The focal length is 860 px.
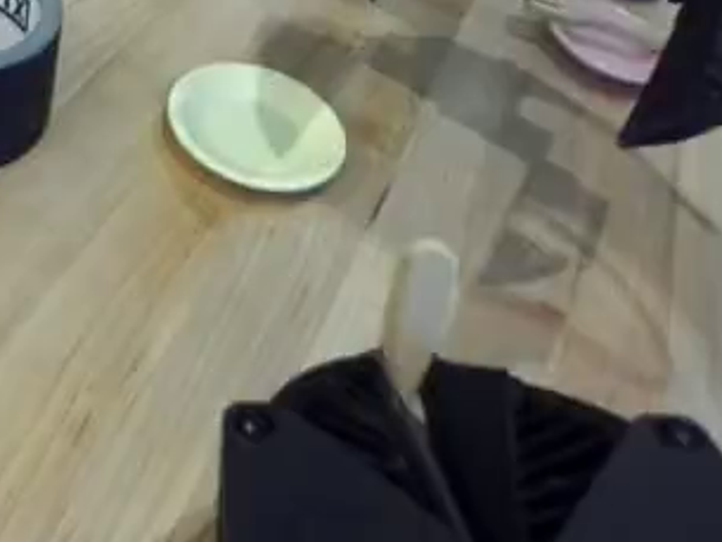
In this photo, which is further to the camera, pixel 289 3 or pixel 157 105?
pixel 289 3

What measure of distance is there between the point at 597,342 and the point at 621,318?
23mm

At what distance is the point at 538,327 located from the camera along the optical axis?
0.369m

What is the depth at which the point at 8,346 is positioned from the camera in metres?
0.265

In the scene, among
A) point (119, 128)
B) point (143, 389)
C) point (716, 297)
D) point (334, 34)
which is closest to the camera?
point (143, 389)

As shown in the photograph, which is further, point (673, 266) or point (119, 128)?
point (673, 266)

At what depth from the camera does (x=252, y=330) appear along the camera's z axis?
1.017ft

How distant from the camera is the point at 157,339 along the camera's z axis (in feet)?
0.953

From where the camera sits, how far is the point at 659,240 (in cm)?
44.3

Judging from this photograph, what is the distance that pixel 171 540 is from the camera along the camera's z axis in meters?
0.246

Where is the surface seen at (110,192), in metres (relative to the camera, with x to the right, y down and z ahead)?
(-0.097, -0.031, 0.326)

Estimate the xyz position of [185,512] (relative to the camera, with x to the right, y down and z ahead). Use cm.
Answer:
(-5.3, 7.3, 25.4)

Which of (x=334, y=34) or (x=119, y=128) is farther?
(x=334, y=34)

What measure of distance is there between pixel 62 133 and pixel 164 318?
0.320 feet

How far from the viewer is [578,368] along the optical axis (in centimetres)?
36.3

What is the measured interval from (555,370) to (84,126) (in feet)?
0.699

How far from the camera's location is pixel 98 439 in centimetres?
25.7

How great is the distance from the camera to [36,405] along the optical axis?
0.256m

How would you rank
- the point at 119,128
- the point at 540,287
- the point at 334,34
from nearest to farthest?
the point at 119,128, the point at 540,287, the point at 334,34

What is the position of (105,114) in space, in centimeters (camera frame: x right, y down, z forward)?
(-10.7, -6.6, 35.5)

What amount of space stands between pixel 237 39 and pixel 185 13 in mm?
29

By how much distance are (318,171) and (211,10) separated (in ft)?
0.407

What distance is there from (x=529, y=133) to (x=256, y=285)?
0.200 meters
